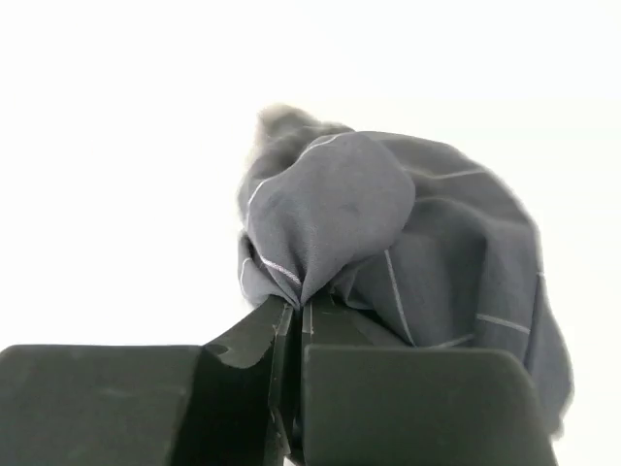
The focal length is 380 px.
> Work out how far the spot at pixel [79, 83] is from the camera's viewpoint.
A: 940 mm
B: 499 mm
B
> What's the 3D distance the pillowcase located at [388, 223] to the spot at pixel [79, 83]?
A: 755 mm
B: 539 mm
B
> Which is closer to the camera if you compare the pillowcase located at [388, 223] and the spot at pixel [243, 80]?
A: the spot at pixel [243, 80]
B: the pillowcase located at [388, 223]
B
> What's the spatial distance between the spot at pixel [119, 316] and the spot at pixel [243, 80]?
A: 734 mm
B: 488 mm
C: 324 mm
D: 216 mm
C
> the depth at the spot at pixel [398, 119]?
A: 142 mm
B: 248 mm
C: 758 mm
D: 434 mm
D
> How much distance separates the camera from the spot at pixel [22, 159]?
A: 496 mm
B: 723 mm
C: 1052 mm
D: 341 mm
A
> How far is the spot at pixel [119, 316] from where the picture was taken?
A: 959 mm
B: 457 mm
B
